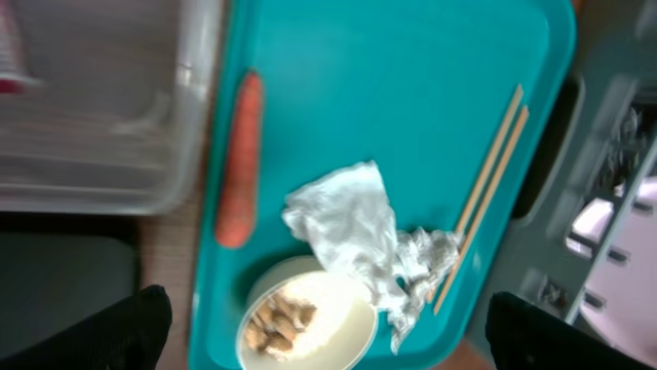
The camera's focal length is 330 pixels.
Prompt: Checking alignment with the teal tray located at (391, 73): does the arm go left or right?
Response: right

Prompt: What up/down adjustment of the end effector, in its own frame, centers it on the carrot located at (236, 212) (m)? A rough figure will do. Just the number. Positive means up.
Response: -0.05

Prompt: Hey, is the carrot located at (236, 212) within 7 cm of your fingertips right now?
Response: no

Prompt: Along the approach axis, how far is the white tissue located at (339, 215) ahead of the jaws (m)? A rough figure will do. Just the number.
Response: 0.15

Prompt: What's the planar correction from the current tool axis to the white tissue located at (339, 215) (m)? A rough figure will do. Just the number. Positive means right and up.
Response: (0.01, -0.06)

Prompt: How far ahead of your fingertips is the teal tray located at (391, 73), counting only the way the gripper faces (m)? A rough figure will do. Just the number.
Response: 0.21

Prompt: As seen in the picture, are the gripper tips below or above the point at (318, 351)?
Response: above

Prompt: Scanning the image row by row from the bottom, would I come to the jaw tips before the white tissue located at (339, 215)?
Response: yes

